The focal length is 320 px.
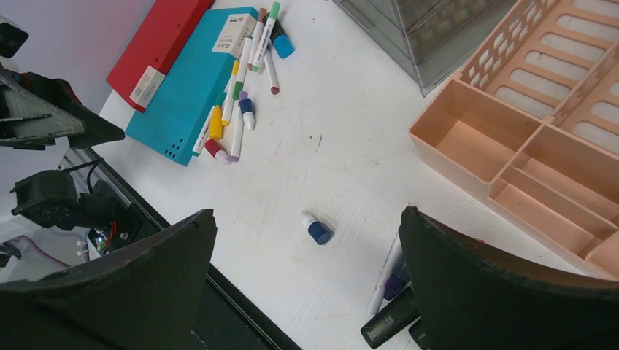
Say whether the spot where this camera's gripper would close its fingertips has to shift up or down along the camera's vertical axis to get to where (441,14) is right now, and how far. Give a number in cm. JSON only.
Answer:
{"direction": "up", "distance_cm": 16.8}

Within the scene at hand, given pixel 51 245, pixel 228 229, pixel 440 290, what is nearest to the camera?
pixel 440 290

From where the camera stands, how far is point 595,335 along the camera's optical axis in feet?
0.170

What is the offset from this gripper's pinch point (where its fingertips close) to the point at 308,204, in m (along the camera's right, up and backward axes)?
(-0.001, -0.017, -0.267)

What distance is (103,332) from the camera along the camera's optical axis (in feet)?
0.226

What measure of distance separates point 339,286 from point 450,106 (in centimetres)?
23.1

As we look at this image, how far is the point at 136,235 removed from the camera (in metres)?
0.564

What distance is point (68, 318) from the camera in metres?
0.059

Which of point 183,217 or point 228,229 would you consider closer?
point 228,229

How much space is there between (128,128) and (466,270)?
72.9cm

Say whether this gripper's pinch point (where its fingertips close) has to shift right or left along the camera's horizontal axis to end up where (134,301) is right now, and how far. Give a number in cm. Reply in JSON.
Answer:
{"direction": "left", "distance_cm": 4.4}

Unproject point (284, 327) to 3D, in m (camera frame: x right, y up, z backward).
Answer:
(-0.031, -0.184, -0.385)

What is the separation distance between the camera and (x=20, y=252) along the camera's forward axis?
0.740 metres

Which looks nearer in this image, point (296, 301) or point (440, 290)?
point (440, 290)

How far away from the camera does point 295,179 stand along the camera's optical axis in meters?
0.436

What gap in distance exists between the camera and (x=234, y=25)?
0.566 metres

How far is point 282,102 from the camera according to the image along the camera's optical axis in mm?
485

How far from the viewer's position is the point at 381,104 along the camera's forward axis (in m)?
0.405

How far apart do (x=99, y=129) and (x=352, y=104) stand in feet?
1.160

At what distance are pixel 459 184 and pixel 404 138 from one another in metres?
0.089

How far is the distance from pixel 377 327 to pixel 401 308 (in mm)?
32

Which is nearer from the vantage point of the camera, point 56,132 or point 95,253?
point 56,132

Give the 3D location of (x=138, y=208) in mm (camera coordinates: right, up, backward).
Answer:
(-319, -56, -582)

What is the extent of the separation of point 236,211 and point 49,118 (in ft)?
0.813

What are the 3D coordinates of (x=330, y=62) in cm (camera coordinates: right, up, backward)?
(3.0, 17.0, -46.2)

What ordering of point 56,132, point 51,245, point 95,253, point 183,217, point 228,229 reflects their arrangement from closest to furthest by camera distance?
point 56,132 < point 228,229 < point 183,217 < point 95,253 < point 51,245

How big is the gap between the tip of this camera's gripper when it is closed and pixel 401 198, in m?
0.238
